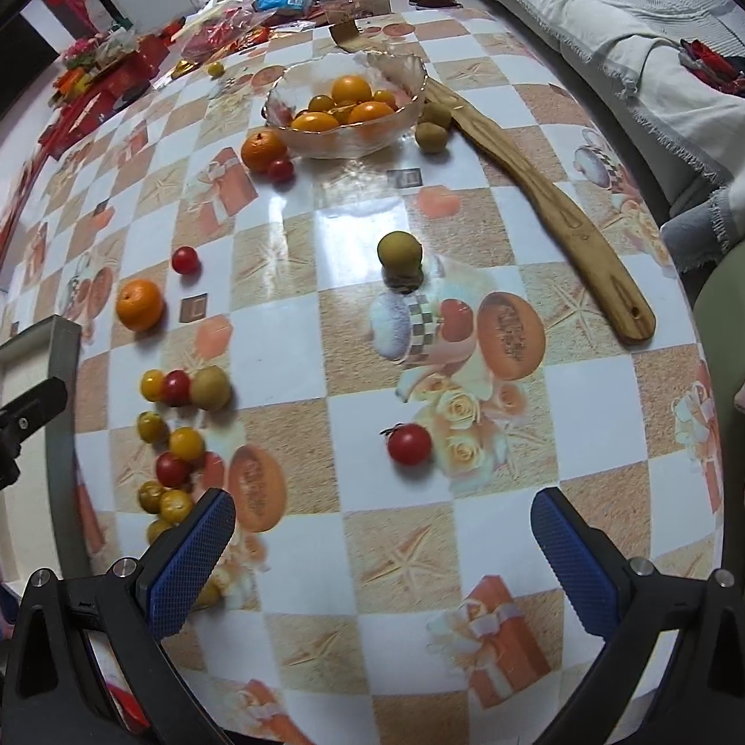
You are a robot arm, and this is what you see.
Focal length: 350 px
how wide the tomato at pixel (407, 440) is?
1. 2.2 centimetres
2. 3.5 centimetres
1.
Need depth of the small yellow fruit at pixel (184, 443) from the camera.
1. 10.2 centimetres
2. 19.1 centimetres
2.
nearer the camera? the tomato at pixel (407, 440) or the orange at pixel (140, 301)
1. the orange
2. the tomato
2.
